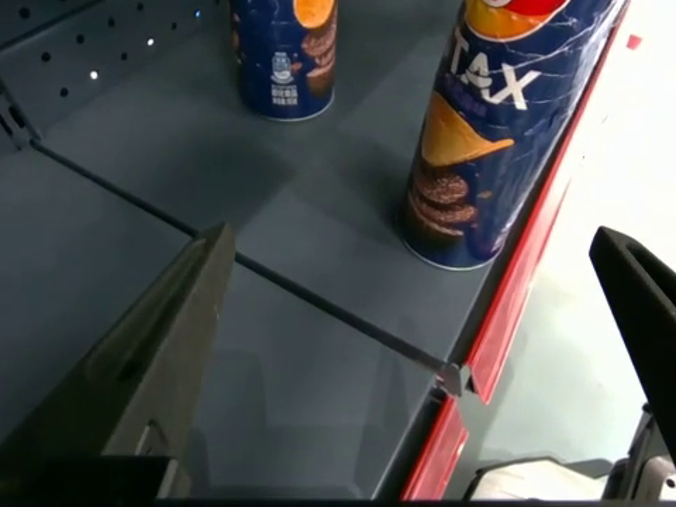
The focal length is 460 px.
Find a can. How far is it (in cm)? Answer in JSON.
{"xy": [527, 42], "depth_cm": 15.3}
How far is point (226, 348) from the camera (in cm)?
22.0
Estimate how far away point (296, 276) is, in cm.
24.7
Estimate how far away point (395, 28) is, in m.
0.405
